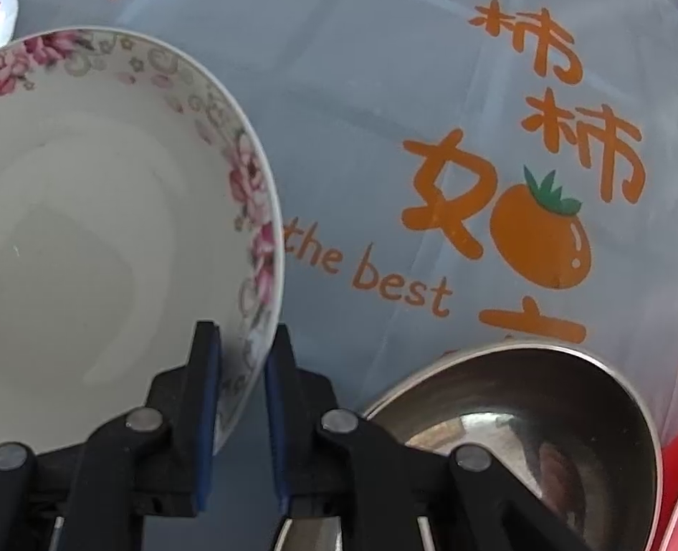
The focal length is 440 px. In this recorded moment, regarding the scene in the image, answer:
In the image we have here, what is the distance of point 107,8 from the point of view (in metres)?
0.199

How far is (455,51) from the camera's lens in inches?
8.39

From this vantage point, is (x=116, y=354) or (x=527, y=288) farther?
(x=527, y=288)

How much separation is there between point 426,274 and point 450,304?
0.63 inches

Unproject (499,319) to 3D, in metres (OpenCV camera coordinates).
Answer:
(0.068, 0.019, 0.175)

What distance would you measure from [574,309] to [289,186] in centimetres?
14.1

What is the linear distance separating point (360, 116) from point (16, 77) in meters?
0.153

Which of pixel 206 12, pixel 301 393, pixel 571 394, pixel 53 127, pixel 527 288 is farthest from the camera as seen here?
pixel 206 12

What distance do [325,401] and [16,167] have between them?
152 mm

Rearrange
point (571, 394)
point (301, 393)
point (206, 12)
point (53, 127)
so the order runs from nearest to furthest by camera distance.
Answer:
point (301, 393) < point (571, 394) < point (53, 127) < point (206, 12)

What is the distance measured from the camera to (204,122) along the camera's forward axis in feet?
0.431

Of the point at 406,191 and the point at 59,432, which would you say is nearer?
the point at 59,432

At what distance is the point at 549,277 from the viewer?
18.4cm

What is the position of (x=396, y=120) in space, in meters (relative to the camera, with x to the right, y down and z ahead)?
(0.029, -0.071, 0.195)

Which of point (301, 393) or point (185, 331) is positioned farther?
point (185, 331)

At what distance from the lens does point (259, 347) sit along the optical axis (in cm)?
11.2

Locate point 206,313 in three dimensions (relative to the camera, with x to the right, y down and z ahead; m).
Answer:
(-0.041, 0.012, 0.134)

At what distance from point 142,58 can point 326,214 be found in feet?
0.309

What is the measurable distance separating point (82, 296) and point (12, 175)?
0.206 ft

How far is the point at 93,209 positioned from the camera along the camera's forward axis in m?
0.141

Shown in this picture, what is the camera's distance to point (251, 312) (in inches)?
4.74

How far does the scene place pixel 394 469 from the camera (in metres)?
0.071

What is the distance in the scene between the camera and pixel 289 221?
17.6cm
